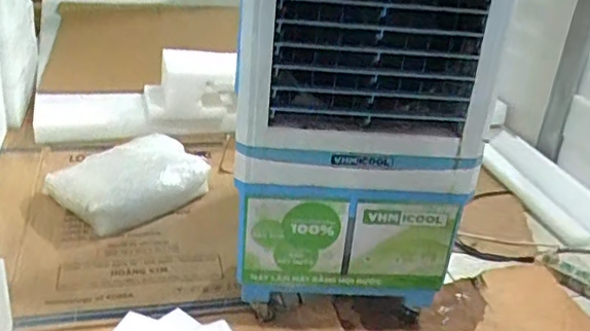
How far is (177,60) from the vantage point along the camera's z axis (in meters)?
2.208

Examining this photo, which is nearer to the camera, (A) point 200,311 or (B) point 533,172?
(A) point 200,311

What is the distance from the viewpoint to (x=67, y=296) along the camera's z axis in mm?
1384

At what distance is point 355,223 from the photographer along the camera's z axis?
1.224m

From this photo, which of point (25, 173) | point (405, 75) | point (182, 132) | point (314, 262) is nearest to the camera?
point (405, 75)

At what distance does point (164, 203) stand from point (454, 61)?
0.901 meters

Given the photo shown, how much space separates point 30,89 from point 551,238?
5.562 feet

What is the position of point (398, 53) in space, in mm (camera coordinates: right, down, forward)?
(176, -191, 1064)

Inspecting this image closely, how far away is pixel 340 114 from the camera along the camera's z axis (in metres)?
1.111

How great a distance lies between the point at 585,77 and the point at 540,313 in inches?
32.27

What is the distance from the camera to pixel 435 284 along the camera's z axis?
131.2cm

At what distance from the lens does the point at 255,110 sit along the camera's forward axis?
1.092m

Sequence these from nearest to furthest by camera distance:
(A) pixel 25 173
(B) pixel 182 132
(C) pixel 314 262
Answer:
(C) pixel 314 262 < (A) pixel 25 173 < (B) pixel 182 132

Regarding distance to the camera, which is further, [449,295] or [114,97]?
[114,97]

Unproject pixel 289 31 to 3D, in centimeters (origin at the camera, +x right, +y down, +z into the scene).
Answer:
(-0.9, -22.0, 102.1)

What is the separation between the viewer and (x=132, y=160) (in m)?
1.699

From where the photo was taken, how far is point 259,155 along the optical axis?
111.4cm

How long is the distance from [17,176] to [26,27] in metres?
0.812

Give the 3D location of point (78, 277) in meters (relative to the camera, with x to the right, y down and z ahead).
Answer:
(-0.499, 0.257, 1.436)

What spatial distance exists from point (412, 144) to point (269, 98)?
28.1 cm

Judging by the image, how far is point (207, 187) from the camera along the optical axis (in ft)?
5.869

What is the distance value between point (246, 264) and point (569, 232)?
131.8cm
